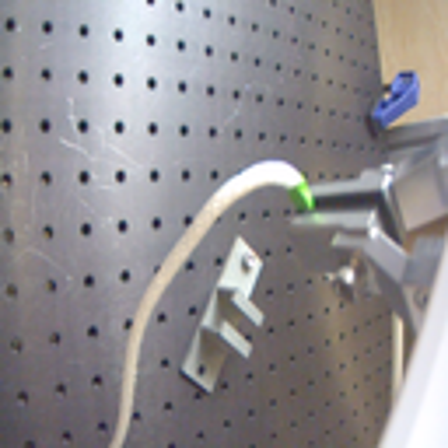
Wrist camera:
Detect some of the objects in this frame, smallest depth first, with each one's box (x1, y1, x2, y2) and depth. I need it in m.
1. metal bracket: [182, 238, 262, 392], 0.247 m
2. blue plastic clip: [371, 70, 420, 130], 0.424 m

